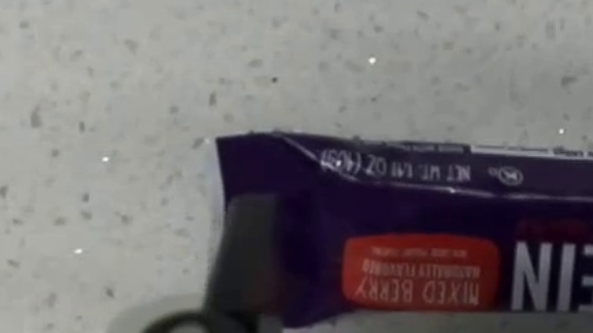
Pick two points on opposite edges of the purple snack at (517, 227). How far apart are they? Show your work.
Real size ≈ 3.7 cm
Edges: (515, 311), (520, 148)
Apparent size = √((520 - 515)² + (311 - 148)²) = 163 px
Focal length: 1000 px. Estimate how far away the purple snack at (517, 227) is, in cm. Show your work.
Depth = focal length · real size / apparent size = 1000 · 3.7 / 163 = 22.7 cm
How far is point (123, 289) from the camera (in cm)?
24.4
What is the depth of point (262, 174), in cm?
22.2
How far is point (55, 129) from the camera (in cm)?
23.1
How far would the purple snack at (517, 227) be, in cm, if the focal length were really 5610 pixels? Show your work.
Depth = focal length · real size / apparent size = 5610 · 3.7 / 163 = 127.3 cm
